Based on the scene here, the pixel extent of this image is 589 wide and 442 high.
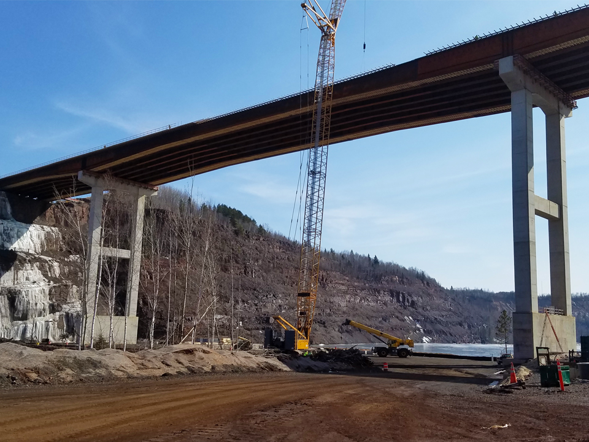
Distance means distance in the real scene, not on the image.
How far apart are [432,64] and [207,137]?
73.6 feet

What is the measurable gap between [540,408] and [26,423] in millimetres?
12973

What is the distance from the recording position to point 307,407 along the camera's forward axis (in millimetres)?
14417

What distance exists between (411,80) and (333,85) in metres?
7.49

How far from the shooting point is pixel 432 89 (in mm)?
35846

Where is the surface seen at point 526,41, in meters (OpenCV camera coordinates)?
(13.46, -10.41, 30.10)

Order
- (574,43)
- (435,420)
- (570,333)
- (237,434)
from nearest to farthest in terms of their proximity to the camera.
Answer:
(237,434) → (435,420) → (574,43) → (570,333)

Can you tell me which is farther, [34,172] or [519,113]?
[34,172]

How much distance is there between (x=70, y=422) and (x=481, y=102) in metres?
33.7

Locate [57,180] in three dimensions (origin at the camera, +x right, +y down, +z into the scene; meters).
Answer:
(-27.49, -4.75, 64.16)

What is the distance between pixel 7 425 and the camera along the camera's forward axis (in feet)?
36.4

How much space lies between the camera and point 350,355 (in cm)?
3950

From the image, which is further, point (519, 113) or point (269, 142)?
point (269, 142)

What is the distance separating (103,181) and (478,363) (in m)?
41.6

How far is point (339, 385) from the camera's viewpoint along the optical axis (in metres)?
21.8

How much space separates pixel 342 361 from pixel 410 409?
2314 cm

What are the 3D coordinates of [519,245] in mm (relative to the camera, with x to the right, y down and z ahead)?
(13097, 1406, 30190)

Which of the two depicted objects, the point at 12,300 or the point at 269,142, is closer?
the point at 269,142

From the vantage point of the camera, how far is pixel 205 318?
250 feet

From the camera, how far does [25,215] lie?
72577 mm

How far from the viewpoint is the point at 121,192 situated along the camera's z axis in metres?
59.4

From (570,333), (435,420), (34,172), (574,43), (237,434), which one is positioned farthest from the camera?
(34,172)

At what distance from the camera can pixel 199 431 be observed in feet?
34.8
